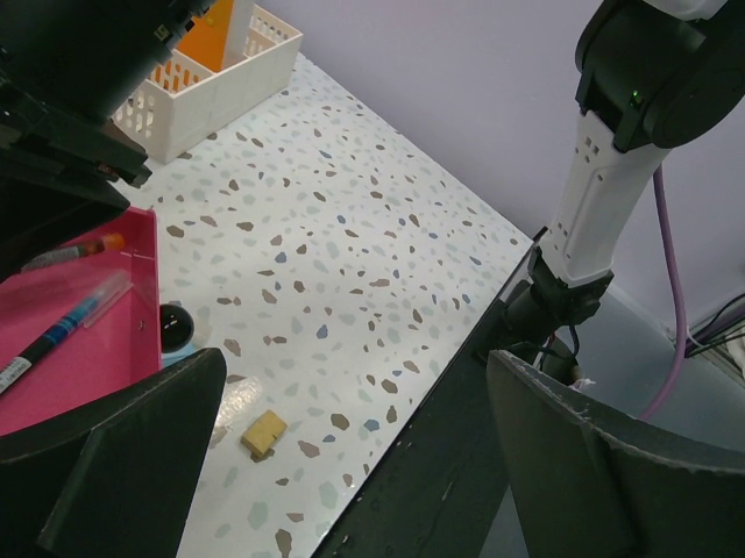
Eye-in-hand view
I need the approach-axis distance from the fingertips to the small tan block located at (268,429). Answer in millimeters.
78 millimeters forward.
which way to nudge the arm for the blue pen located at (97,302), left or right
The blue pen located at (97,302)? left.
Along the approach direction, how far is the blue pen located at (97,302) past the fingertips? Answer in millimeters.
91 millimeters along the approach axis.
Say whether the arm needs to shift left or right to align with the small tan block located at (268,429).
Left for the small tan block located at (268,429).
